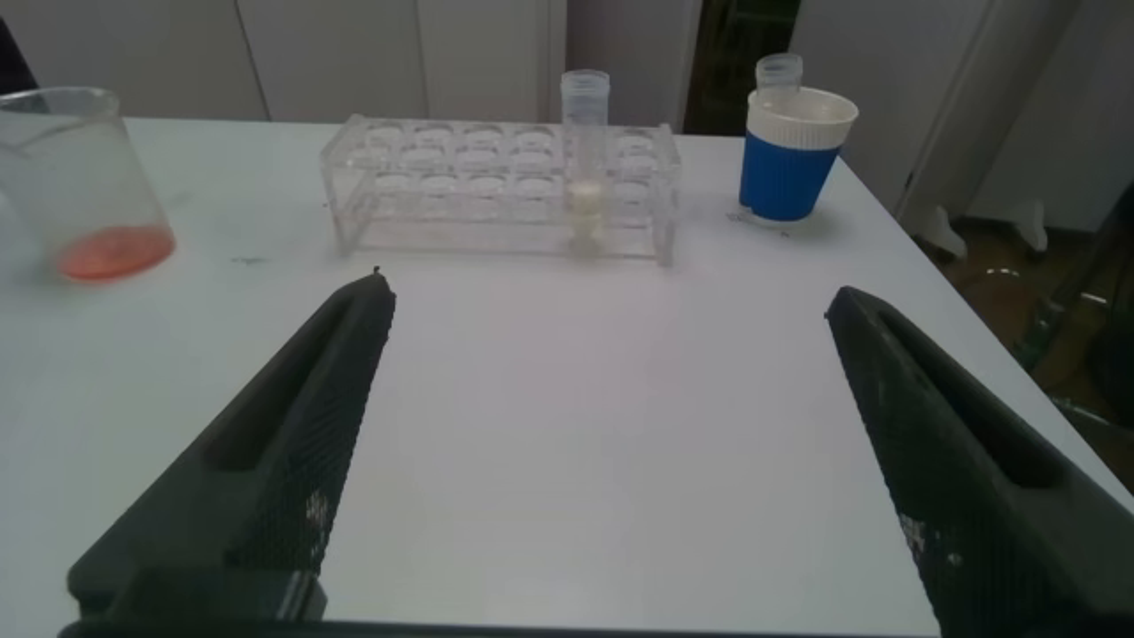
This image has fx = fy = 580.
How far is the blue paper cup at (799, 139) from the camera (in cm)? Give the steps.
Physical size ~ 9.8 cm
Edges: (791, 222), (804, 90)
Apparent size = sqrt((804 - 791)**2 + (222 - 90)**2) = 133 px
Depth = focal length * physical size / apparent size = 580 * 9.8 / 133 = 42.7 cm
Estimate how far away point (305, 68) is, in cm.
132.6
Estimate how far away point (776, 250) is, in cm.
42.9
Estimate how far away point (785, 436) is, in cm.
29.5
